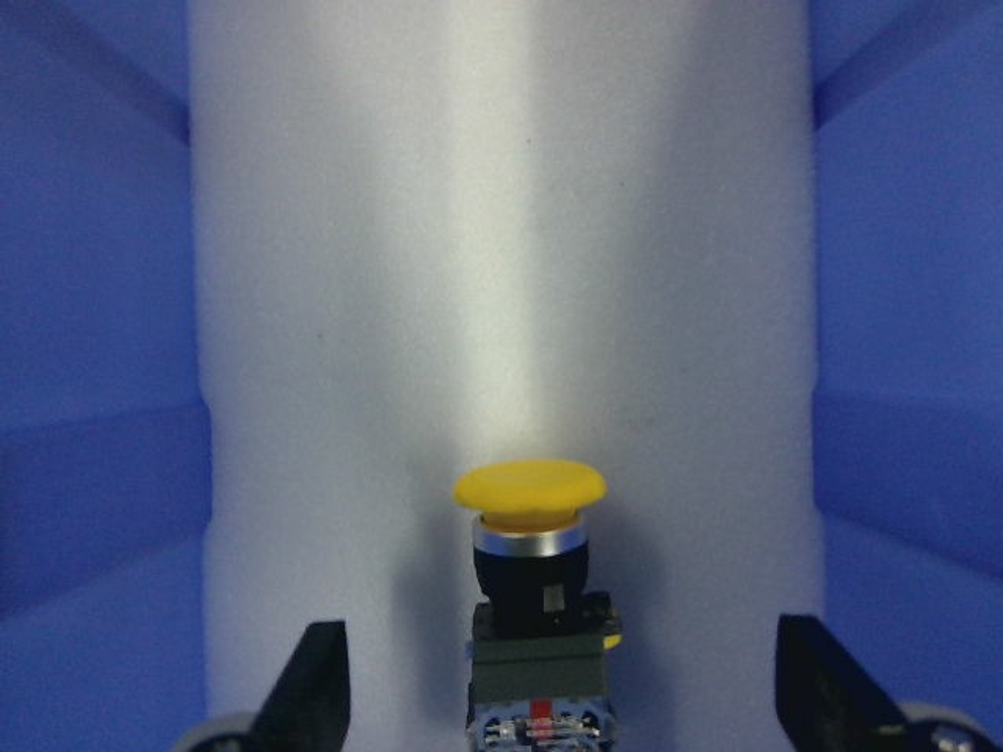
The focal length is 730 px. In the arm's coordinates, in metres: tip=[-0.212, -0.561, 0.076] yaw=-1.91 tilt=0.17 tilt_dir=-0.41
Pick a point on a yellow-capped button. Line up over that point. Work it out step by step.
Yellow-capped button: at (533, 589)
Where the gripper would land: (553, 620)
Error right in the picture ≈ -0.005 m
Error up in the picture ≈ 0.008 m
Picture right, in the arm's axes = (cos(yaw), sin(yaw)) = (cos(-1.91), sin(-1.91)) = (-0.333, -0.943)
Picture up, in the arm's axes = (-sin(yaw), cos(yaw)) = (0.943, -0.333)
Move = error right · picture right + error up · picture up = -0.005 · (-0.333, -0.943) + 0.008 · (0.943, -0.333) = (0.009, 0.002) m
Target = tip + move = (-0.212, -0.561) + (0.009, 0.002) = (-0.203, -0.559) m
Distance to move = √(0.009² + 0.002²) = 0.009 m
Lined up before the move (within 0.02 m)? 0.009 < 0.02, so yes
